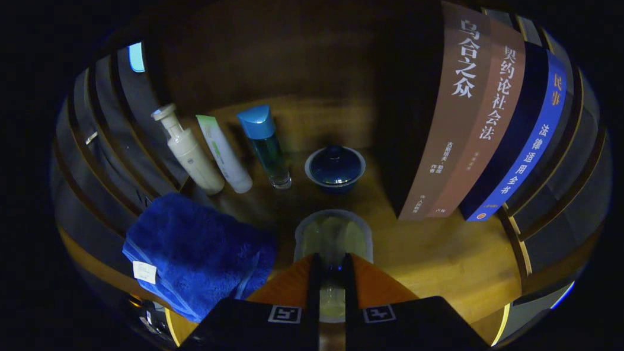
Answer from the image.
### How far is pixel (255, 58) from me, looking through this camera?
8.6 in

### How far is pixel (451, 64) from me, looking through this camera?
2.6 in

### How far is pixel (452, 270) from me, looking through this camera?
5.7 in

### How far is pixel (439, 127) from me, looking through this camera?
4.1 in

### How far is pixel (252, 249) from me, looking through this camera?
6.7 in

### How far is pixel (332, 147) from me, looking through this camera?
9.1 in

